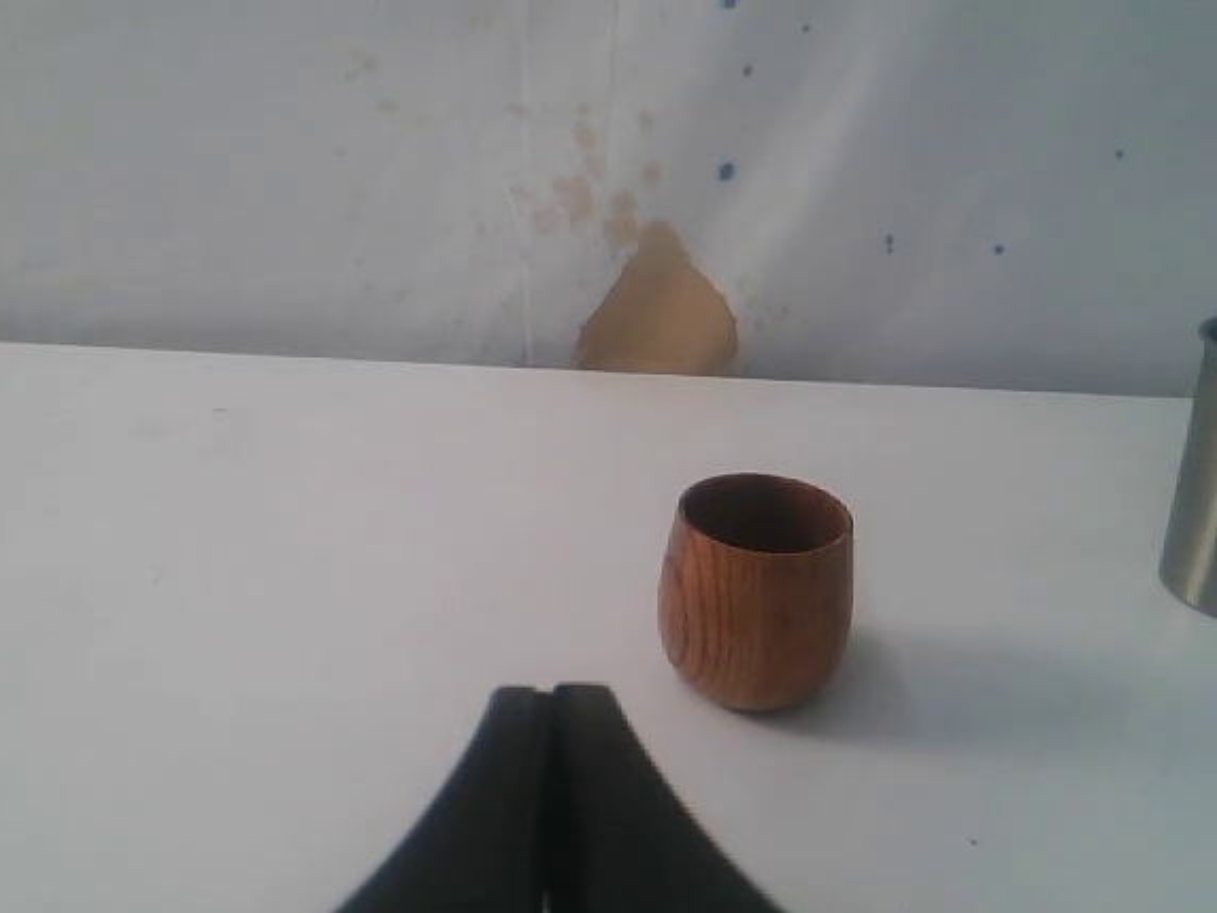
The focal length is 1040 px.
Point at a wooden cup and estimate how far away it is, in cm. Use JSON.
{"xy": [756, 584], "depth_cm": 38.1}
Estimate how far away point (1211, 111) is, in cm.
65.4
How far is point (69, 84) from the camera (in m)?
0.71
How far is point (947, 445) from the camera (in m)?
0.64
